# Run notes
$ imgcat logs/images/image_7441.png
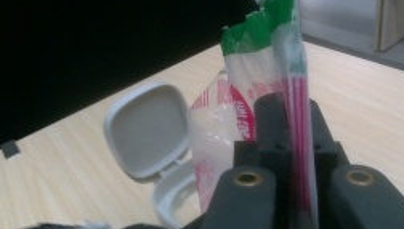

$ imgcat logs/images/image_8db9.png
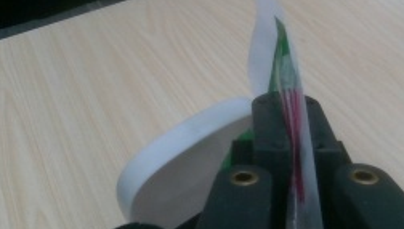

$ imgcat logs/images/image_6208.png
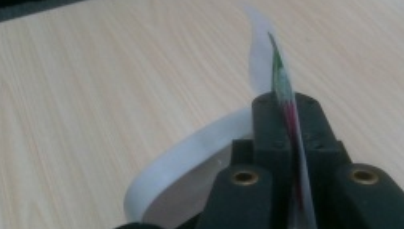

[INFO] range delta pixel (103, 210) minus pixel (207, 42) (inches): -4.3
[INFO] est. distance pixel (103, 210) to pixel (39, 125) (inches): 4.3
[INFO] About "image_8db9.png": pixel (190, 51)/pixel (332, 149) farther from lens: pixel (190, 51)
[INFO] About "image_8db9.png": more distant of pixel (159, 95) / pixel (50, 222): pixel (159, 95)
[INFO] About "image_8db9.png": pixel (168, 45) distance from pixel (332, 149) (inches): 14.3
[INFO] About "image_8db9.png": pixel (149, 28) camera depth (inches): 17.4
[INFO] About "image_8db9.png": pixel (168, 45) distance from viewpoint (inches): 16.6
